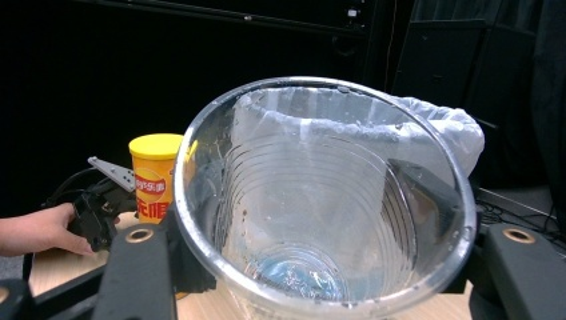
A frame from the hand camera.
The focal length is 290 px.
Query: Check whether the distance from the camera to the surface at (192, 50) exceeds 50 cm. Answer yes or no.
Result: yes
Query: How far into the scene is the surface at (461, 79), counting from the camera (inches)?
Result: It's about 56.4 in away.
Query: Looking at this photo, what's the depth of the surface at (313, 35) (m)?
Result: Estimated at 1.407 m.
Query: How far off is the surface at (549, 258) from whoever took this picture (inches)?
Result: Around 2.5 in.
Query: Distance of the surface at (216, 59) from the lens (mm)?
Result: Roughly 1186 mm from the viewpoint.
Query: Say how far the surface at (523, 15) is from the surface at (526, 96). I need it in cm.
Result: The distance is about 48.0 cm.
